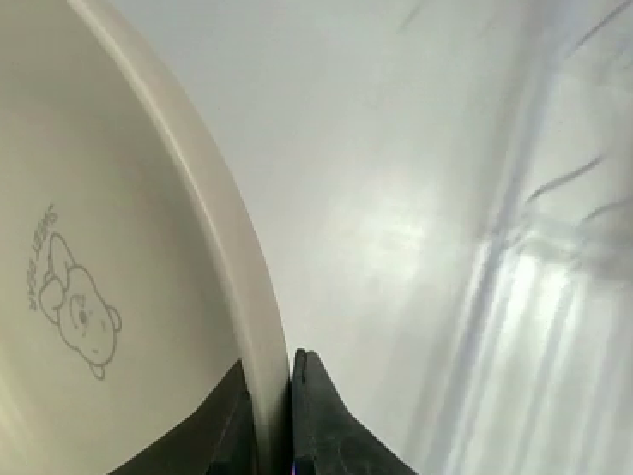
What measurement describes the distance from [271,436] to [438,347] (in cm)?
26.4

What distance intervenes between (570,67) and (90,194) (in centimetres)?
29.6

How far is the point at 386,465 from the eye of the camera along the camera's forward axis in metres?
0.08

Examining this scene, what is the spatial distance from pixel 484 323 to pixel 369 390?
0.07 m

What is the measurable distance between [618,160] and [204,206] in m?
0.31

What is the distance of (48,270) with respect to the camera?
194mm

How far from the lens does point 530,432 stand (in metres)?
0.34

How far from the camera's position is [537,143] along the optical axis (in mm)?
372

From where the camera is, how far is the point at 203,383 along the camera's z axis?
0.17 m

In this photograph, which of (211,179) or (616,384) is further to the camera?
(616,384)

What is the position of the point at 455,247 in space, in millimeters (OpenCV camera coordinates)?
(73, 6, 360)

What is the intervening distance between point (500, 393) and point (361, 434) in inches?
10.56

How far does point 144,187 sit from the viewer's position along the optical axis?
0.16 metres

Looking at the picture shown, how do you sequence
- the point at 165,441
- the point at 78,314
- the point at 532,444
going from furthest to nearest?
the point at 532,444
the point at 78,314
the point at 165,441

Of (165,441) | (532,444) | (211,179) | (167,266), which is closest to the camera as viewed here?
(165,441)

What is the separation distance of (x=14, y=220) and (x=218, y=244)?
10.9cm

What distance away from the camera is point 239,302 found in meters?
0.12

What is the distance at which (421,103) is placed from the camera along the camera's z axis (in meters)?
0.37

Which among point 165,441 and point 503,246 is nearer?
point 165,441

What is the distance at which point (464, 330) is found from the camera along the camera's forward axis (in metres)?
0.35

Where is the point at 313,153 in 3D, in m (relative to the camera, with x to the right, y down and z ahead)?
(-0.002, -0.045, 0.367)

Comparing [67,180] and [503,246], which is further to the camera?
[503,246]

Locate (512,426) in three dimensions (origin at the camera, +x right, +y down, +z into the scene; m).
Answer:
(0.100, 0.097, 0.343)
